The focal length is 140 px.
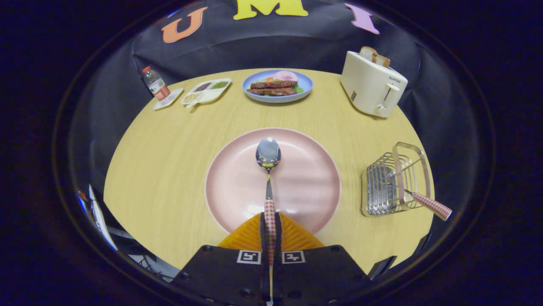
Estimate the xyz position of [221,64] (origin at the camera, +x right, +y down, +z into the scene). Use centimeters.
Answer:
(-27.4, -53.0, 49.5)

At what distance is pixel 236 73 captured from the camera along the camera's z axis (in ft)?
1.500

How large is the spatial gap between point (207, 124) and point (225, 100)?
107 mm

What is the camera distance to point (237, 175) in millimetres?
211

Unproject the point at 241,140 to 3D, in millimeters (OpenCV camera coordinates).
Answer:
(-57, -30, 226)

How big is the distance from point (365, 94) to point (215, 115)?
0.380 meters

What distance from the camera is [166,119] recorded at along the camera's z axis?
31.9 centimetres

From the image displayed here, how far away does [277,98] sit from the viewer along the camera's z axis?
0.939ft

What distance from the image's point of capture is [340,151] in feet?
0.791

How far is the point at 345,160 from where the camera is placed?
9.07 inches

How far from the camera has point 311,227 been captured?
161mm

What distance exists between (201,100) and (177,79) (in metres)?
0.551

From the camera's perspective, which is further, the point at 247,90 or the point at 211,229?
the point at 247,90

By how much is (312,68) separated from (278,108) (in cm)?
44.0

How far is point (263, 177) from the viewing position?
0.688ft

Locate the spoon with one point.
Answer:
[268, 169]

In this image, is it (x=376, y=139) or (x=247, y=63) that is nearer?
(x=376, y=139)

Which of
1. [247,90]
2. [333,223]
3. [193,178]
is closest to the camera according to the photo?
[333,223]
